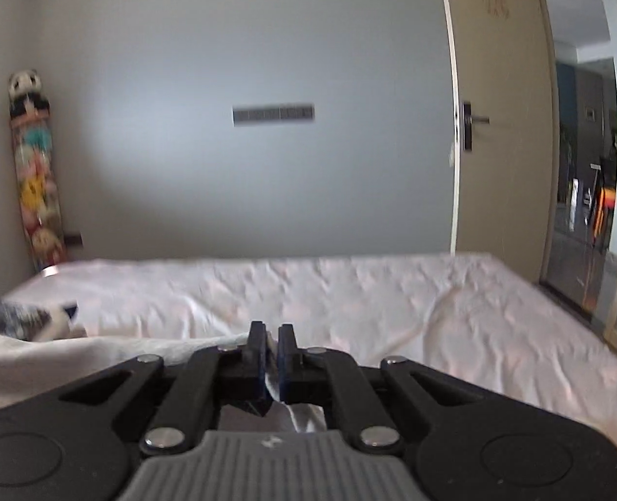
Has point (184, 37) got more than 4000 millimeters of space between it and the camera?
no
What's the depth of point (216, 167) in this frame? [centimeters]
186.9 centimeters
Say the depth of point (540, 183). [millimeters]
1786 millimeters
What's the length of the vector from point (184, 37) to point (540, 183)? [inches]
84.6 inches
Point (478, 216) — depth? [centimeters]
182.6 centimeters
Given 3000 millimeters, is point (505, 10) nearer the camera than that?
yes
